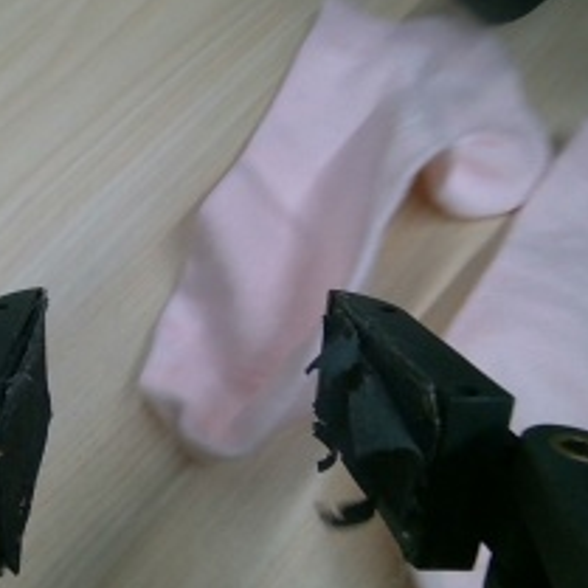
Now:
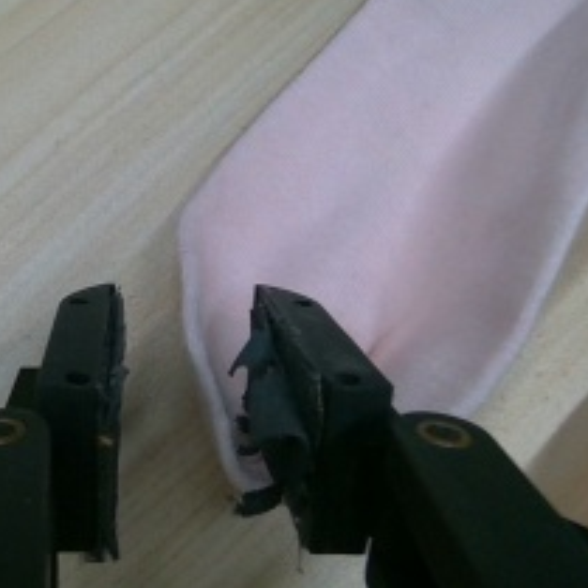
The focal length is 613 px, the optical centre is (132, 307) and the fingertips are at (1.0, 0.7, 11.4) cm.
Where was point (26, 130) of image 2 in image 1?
[1, 195]
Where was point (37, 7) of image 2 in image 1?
[3, 110]
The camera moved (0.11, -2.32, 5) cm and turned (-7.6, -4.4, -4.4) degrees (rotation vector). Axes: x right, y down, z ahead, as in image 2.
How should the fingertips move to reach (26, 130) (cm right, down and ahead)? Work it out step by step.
In image 1: (1, 195)
Lens distortion: small
With the camera's turn undone = (1, 195) rotated by (7.6, 4.4, 4.4) degrees = (58, 102)
Shift in x = 58 - 26 = 32 px
Pixels from centre = 58 - 132 = -74 px
Depth = (focal length * move right - pixels from centre * move ahead) / shift = (613 * 0.11 - (-74) * 5) / 32 = (67.43 - (-370)) / 32 = 437.43 / 32 = 13.7 cm
Right of the camera = (x - centre x) * depth / focal length = (26 - 132) * 13.7 / 613 = -2.4 cm
Down from the camera = (y - centre y) * depth / focal length = (130 - 307) * 13.7 / 613 = -4.0 cm
From the fingertips = (right, down, depth) - fingertips = (-2.4, -4.0, 13.7) - (1.0, 0.7, 11.4) = (-3.4, -4.7, 2.3) cm
Would closing now pinch that exact spot? no
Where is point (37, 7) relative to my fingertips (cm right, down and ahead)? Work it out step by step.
In image 1: (3, 110)
Lens distortion: small
With the camera's turn undone = (3, 110) rotated by (7.6, 4.4, 4.4) degrees = (65, 11)
Shift in x = 65 - 37 = 28 px
Pixels from centre = 65 - 132 = -67 px
Depth = (focal length * move right - pixels from centre * move ahead) / shift = (613 * 0.11 - (-67) * 5) / 28 = (67.43 - (-335)) / 28 = 402.43 / 28 = 14.4 cm
Right of the camera = (x - centre x) * depth / focal length = (37 - 132) * 14.4 / 613 = -2.2 cm
Down from the camera = (y - centre y) * depth / focal length = (7 - 307) * 14.4 / 613 = -7.0 cm
From the fingertips = (right, down, depth) - fingertips = (-2.2, -7.0, 14.4) - (1.0, 0.7, 11.4) = (-3.2, -7.7, 3.0) cm
Would closing now pinch that exact spot? no
